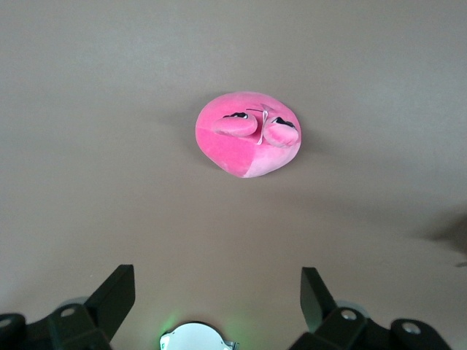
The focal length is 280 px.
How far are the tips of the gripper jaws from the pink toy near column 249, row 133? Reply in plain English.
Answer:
From the fingertips, the distance to the pink toy near column 249, row 133 comes to 26.6 centimeters.
